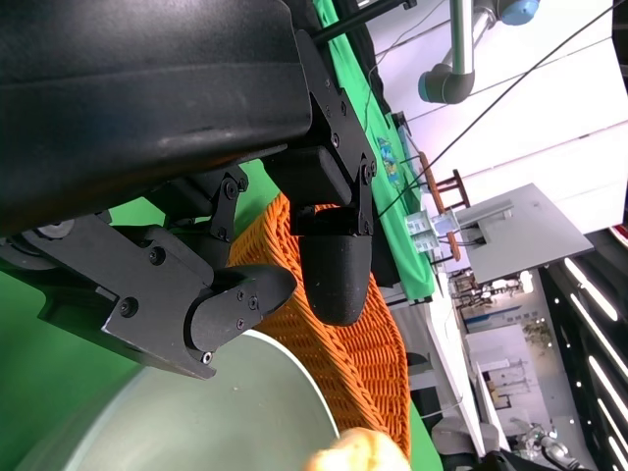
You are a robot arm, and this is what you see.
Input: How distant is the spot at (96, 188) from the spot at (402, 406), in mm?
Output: 436 millimeters.
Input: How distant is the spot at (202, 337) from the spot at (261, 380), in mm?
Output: 126 millimeters.
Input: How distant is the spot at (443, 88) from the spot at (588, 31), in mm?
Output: 803 millimeters.
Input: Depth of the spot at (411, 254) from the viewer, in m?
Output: 0.964 meters.
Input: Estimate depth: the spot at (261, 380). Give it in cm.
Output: 22.7 centimeters.
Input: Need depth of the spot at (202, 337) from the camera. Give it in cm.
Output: 11.4 centimeters.
